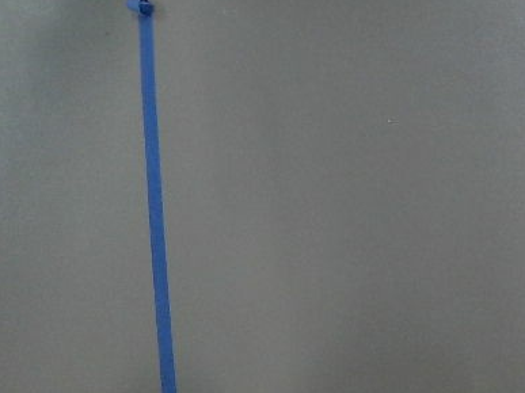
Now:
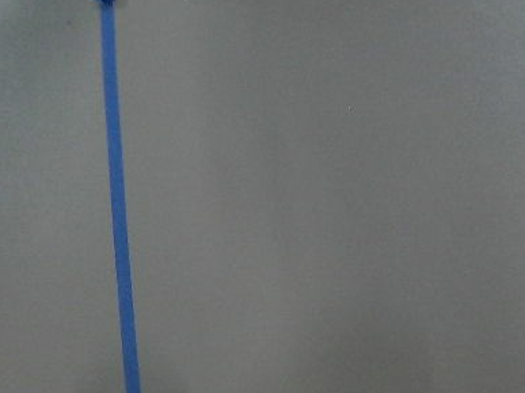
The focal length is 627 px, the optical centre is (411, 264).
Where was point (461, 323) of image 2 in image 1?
[500, 337]
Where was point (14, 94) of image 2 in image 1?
[52, 103]
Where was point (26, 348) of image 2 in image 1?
[63, 356]
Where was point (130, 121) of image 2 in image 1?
[169, 131]
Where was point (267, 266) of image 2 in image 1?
[305, 277]
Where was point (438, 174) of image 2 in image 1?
[478, 188]
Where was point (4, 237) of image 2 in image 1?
[42, 245]
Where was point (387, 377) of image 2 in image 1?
[425, 390]
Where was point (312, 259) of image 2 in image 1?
[350, 271]
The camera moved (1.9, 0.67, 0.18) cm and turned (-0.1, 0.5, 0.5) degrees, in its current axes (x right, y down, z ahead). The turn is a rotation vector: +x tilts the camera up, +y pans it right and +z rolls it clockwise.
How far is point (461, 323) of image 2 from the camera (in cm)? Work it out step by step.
Match in image 1: (500, 337)
Lens distortion: small
Corrected for the turn = (500, 337) rotated by (0.1, -0.5, -0.5) degrees = (495, 335)
Parallax in x = 495 - 461 = 34 px
Pixels from centre = 495 - 411 = 84 px
Depth = (focal length × move right - pixels from centre × move ahead) / parallax = (627 × 1.9 - 84 × 0.18) / 34 = (1191.3 - 15.12) / 34 = 1176.18 / 34 = 34.6 cm
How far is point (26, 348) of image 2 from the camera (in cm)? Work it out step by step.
Match in image 1: (63, 356)
Lens distortion: small
Corrected for the turn = (63, 356) rotated by (0.1, -0.5, -0.5) degrees = (57, 358)
Parallax in x = 57 - 26 = 31 px
Pixels from centre = 57 - 411 = -354 px
Depth = (focal length × move right - pixels from centre × move ahead) / parallax = (627 × 1.9 - (-354) × 0.18) / 31 = (1191.3 - (-63.72)) / 31 = 1255.02 / 31 = 40.5 cm
